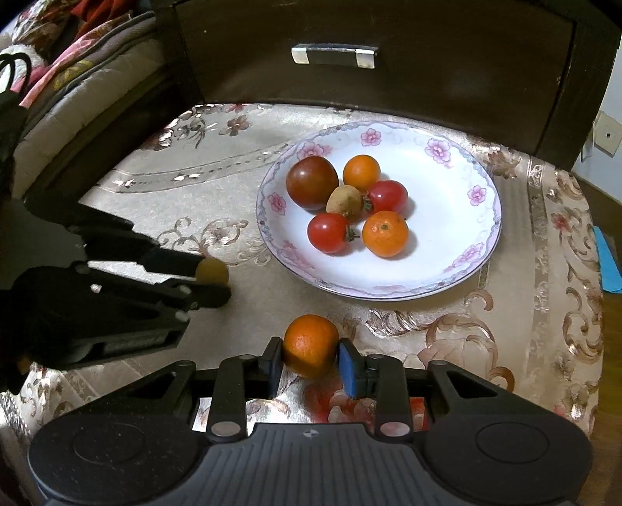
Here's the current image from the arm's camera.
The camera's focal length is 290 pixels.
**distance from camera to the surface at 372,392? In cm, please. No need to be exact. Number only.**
9

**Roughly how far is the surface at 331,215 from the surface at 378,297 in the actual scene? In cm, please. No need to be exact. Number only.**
7

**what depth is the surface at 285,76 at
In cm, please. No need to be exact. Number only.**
28

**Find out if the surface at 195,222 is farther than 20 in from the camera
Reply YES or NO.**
NO.

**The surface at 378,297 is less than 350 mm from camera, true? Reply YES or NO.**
YES.

